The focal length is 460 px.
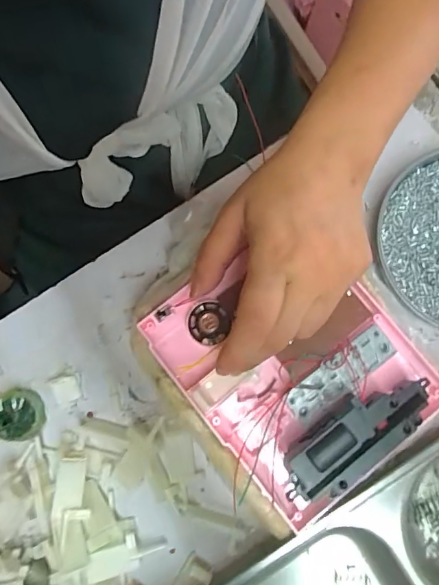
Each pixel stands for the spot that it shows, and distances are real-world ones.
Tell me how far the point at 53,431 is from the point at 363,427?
0.699ft

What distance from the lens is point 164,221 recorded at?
1.154 ft

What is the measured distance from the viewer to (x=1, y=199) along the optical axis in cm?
39.9

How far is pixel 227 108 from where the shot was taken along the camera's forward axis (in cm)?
40.9

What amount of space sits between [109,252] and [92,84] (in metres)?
0.129

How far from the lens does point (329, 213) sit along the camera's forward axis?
0.255m

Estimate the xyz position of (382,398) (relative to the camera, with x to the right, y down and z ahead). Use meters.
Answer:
(0.098, 0.064, 0.273)

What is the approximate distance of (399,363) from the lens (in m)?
0.299

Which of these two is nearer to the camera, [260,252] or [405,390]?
[260,252]

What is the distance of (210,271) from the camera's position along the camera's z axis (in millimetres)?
280

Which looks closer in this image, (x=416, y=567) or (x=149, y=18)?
(x=149, y=18)

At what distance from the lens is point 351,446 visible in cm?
25.4

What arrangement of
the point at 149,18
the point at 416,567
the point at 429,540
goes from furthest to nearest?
the point at 429,540 > the point at 416,567 > the point at 149,18

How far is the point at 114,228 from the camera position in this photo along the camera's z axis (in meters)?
0.427

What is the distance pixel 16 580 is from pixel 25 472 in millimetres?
64

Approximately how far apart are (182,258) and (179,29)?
0.139m

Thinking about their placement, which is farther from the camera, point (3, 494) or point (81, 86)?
point (3, 494)

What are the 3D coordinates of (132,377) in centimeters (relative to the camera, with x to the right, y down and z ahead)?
(-6.3, 6.1, 33.3)

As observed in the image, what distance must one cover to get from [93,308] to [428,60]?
28.4 centimetres

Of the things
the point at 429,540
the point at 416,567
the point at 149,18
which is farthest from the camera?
the point at 429,540

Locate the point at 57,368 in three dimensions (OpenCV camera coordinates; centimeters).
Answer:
(-11.7, 5.5, 33.7)

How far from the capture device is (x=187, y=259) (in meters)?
0.321

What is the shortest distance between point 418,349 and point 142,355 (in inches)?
7.06
